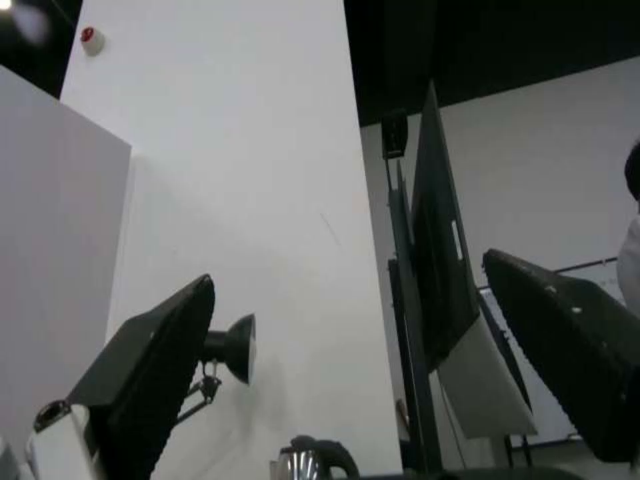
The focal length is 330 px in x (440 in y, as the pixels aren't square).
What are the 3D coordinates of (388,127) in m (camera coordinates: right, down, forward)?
(0.312, -0.401, 1.509)

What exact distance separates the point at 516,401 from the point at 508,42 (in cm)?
268.1

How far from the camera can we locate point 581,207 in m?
2.82

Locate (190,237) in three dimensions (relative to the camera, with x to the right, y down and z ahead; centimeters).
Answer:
(-42.3, -1.2, 104.4)

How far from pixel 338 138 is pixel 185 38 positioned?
0.72 meters

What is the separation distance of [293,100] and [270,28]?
0.27 meters

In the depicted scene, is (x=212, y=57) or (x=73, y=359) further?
(x=212, y=57)

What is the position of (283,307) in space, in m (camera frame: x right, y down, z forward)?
(-0.110, 0.139, 0.940)

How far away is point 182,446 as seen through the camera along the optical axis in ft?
2.93

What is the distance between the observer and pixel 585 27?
9.904 feet

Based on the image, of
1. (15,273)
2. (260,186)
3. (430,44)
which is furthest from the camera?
(430,44)

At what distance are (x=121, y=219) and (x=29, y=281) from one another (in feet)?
1.05

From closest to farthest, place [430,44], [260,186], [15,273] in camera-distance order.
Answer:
[15,273], [260,186], [430,44]

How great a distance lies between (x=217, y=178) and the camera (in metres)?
1.08

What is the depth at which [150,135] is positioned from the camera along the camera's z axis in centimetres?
116.9

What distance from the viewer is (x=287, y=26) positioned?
118.5cm

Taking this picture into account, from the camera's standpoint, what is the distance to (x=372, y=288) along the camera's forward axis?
901mm

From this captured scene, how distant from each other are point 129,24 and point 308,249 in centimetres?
110.4

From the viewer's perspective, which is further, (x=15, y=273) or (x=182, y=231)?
(x=182, y=231)

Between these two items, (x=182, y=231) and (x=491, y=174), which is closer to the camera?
(x=182, y=231)

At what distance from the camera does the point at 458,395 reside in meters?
1.93

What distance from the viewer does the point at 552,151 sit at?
299.2cm

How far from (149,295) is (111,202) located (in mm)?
265
